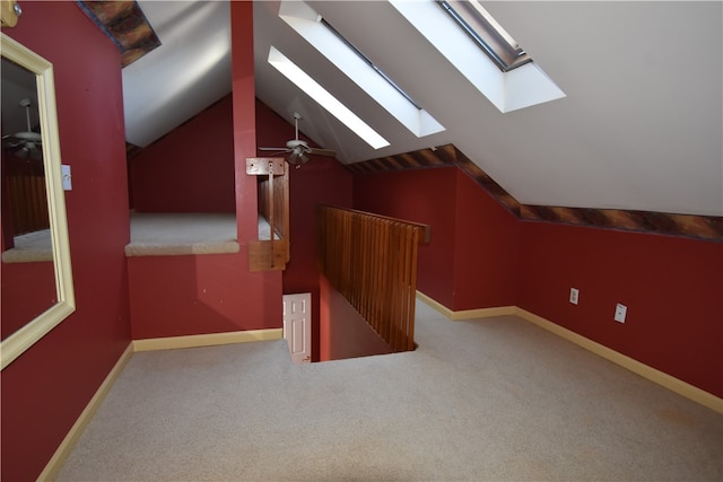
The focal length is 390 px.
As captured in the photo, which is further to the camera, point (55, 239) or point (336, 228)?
point (336, 228)

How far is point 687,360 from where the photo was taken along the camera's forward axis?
2.37 m

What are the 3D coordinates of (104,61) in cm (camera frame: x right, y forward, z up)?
(-158, 240, 111)

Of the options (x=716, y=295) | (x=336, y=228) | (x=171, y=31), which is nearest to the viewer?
(x=716, y=295)

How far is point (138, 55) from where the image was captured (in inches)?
116

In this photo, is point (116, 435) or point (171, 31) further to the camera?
point (171, 31)

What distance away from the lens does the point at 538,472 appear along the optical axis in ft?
5.51

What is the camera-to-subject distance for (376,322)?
11.7 feet

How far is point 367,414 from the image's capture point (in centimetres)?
206

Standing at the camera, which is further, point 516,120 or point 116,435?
point 516,120

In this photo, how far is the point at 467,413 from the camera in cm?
210

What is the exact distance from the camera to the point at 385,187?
5.30 metres

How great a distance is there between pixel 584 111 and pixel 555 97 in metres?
0.16

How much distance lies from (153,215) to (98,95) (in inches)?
146

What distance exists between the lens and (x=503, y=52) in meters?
2.39

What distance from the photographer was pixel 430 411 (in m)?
2.12

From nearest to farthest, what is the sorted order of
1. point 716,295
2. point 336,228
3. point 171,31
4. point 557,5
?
point 557,5 < point 716,295 < point 171,31 < point 336,228

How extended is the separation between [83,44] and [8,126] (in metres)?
0.98

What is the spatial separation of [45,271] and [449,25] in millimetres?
2437

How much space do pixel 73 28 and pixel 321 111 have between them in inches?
120

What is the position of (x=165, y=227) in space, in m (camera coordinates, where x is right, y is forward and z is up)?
(-2.02, 4.03, 0.14)

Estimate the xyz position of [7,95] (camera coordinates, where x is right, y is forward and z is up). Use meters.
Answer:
(-1.22, 1.35, 0.50)

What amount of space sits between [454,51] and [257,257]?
1960mm
